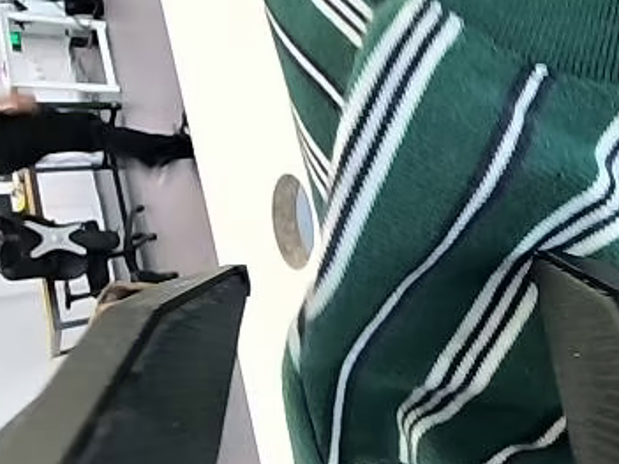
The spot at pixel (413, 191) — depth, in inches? 3.8
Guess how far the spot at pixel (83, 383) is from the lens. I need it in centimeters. 6.3
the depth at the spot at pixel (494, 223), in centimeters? 9.5
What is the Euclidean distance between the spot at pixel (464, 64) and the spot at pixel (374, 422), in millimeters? 77
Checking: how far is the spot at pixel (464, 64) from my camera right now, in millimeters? 89
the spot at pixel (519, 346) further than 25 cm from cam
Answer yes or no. no
